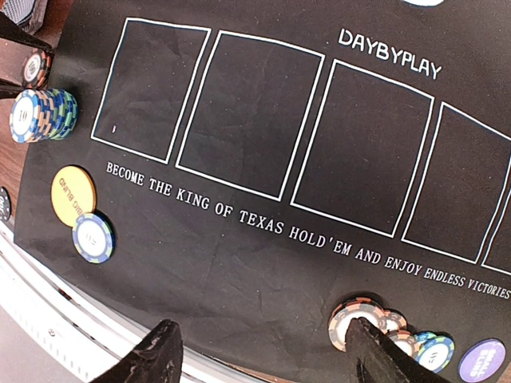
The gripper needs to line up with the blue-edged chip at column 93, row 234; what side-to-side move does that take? It's 12.7 cm left.
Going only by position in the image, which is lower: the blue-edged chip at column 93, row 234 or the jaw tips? The jaw tips are lower in the image.
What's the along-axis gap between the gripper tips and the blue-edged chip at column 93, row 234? 8.6 cm ahead.
